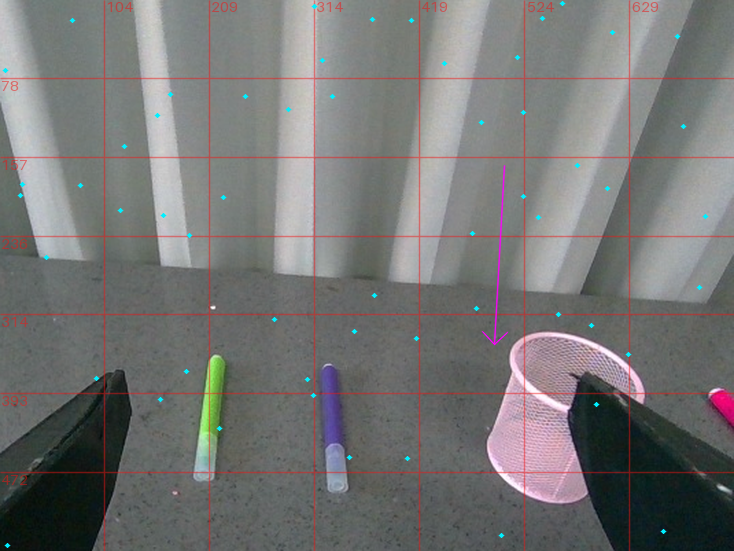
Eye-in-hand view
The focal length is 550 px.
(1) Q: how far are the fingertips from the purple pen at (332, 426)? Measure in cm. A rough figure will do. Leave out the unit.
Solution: 37
